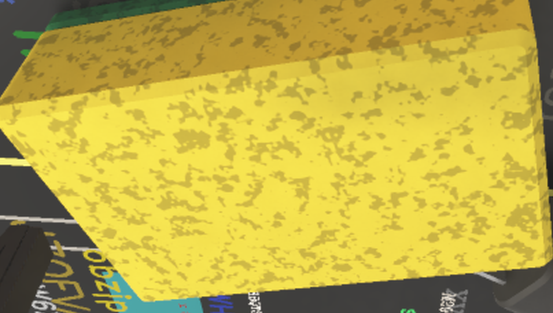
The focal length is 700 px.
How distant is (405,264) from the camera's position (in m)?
0.160

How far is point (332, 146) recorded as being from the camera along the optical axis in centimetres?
13.6

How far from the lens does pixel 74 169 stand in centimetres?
15.2

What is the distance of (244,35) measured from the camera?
0.445 ft

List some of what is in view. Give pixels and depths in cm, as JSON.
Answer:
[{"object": "sponge", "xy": [298, 125], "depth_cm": 13.3}]

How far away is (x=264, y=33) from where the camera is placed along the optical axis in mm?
134
